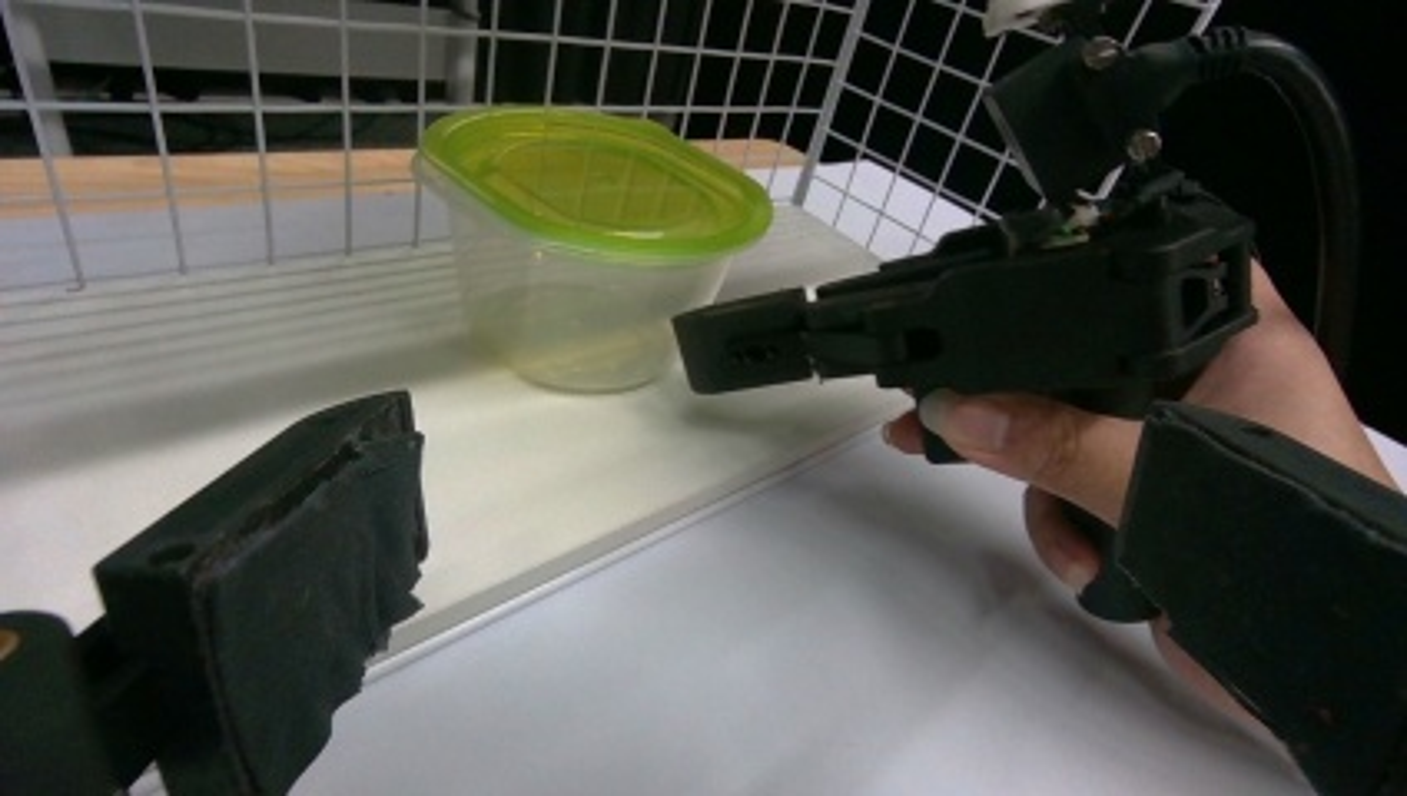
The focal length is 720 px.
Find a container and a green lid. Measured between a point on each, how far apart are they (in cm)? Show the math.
Container: pixel (569, 310), depth: about 20.8 cm
Green lid: pixel (582, 174), depth: about 25.5 cm
Gap across the image: about 5.4 cm
Depth gap = 25.5 - 20.8 = 4.7 cm
Straight-line distance = sqrt(gap across the image^2 + depth gap^2) = sqrt(5.4^2 + 4.7^2) = 7.2 cm
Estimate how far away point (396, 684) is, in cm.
15.9
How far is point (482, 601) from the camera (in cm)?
17.1
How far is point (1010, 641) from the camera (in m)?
0.217
